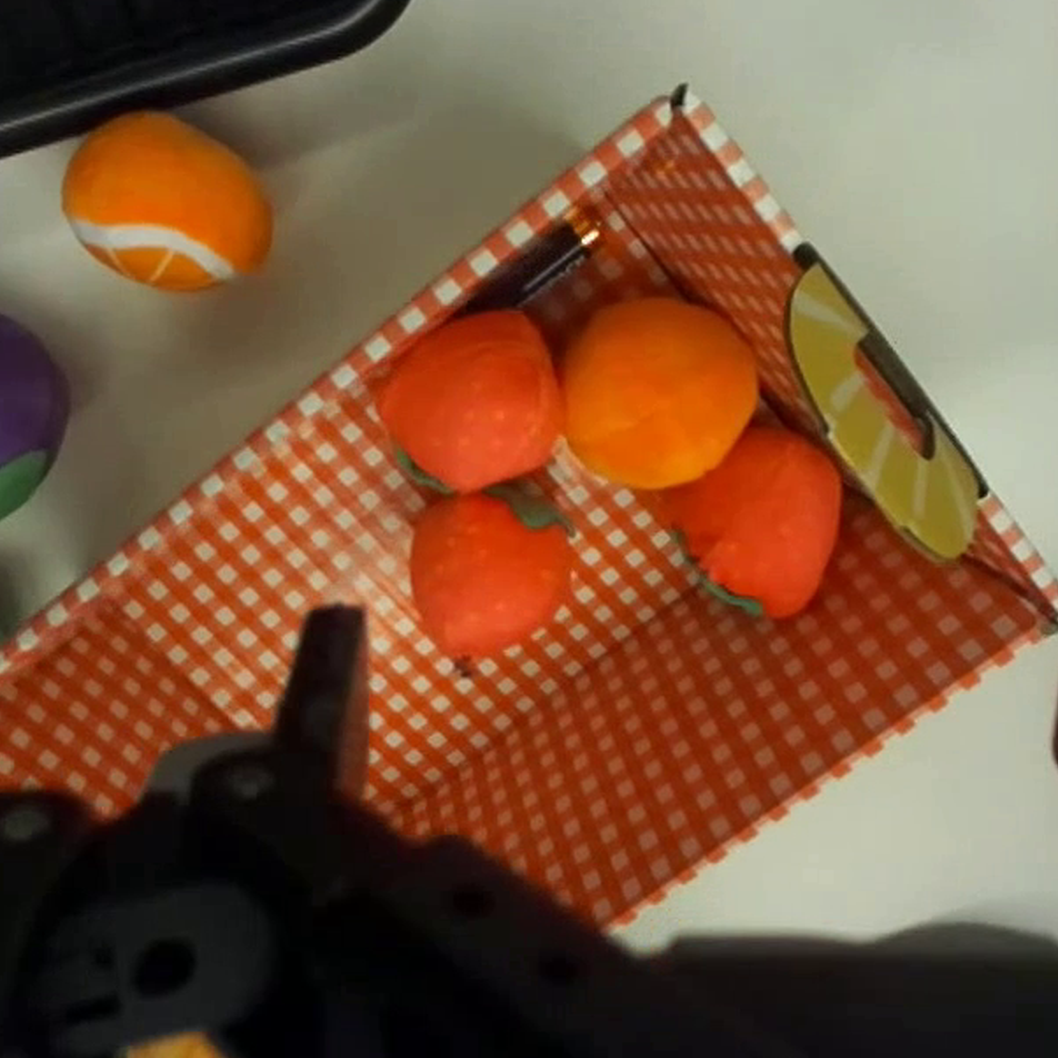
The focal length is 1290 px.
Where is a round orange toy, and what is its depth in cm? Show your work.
Pixel: (658, 394)
Edges: (564, 398), (757, 387)
Apparent size = √((757 - 564)² + (398 - 387)²) = 193 px
Physical size ≈ 5.5 cm
Depth = focal length · physical size / apparent size = 1290 · 5.5 / 193 = 36.8 cm
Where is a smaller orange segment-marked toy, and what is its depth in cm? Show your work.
Pixel: (166, 204)
Edges: (75, 151), (260, 262)
Apparent size = √((260 - 75)² + (262 - 151)²) = 216 px
Physical size ≈ 5.6 cm
Depth = focal length · physical size / apparent size = 1290 · 5.6 / 216 = 33.4 cm
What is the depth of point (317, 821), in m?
0.109
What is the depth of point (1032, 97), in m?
0.392
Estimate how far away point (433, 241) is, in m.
0.396
